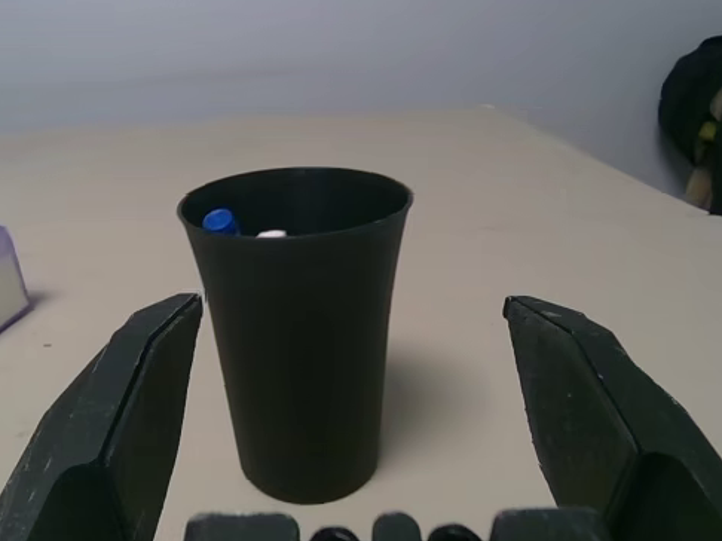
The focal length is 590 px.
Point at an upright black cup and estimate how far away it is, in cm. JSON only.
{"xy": [300, 333], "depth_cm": 19.3}
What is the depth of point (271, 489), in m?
0.229
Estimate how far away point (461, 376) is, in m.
0.299
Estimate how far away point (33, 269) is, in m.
0.462
